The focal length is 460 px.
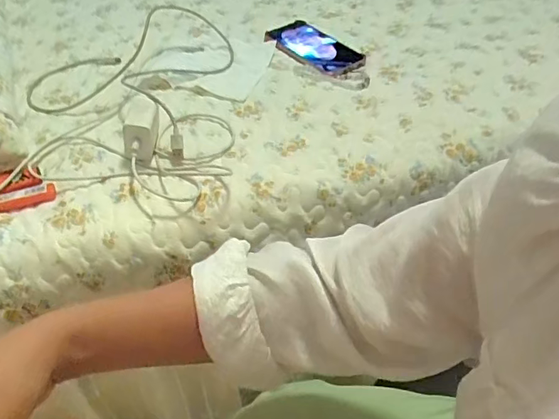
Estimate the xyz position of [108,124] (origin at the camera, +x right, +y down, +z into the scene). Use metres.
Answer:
(-0.209, -0.104, 0.566)

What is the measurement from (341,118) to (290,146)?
8.4 centimetres

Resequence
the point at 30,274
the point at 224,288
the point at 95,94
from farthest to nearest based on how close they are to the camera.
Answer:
the point at 95,94
the point at 30,274
the point at 224,288

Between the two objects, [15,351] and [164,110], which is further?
[164,110]

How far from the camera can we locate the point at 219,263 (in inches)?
13.23

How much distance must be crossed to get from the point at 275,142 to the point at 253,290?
0.250 metres

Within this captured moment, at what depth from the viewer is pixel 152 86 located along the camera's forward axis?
2.070 feet

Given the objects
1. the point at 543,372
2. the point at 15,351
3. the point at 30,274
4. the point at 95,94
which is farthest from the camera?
the point at 95,94

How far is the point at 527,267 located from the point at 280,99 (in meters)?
0.433

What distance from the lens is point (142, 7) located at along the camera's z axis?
0.834 m

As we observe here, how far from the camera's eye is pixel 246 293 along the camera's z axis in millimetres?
330

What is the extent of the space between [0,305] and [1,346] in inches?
7.48

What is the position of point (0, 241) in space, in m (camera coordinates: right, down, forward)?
(-0.261, 0.030, 0.433)

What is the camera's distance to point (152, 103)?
1.691 ft

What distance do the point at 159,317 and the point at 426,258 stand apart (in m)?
0.181

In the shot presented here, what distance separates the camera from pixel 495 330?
0.253 m

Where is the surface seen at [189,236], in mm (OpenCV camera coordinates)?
(-91, 28, 467)

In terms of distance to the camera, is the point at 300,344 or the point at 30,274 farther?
the point at 30,274

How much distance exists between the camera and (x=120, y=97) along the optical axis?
0.613 m

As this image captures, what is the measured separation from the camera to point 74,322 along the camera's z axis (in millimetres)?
287

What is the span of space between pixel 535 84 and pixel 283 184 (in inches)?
15.36

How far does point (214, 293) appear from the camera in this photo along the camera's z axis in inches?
12.64

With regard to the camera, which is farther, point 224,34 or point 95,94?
point 224,34
